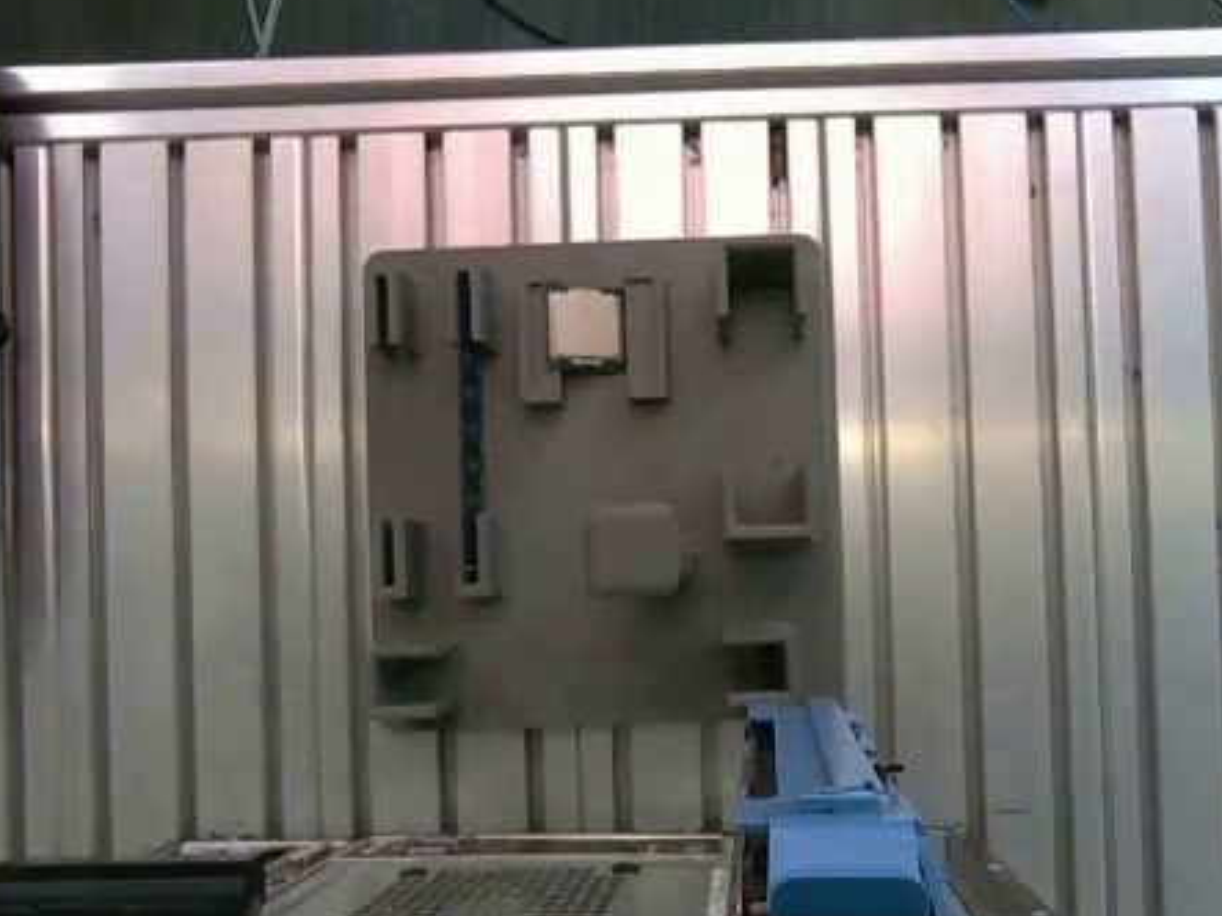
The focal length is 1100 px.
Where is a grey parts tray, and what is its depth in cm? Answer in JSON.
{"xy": [605, 520], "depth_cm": 35.4}
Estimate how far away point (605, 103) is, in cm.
50.6
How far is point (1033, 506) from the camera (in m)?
0.501
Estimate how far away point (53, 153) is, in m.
0.505
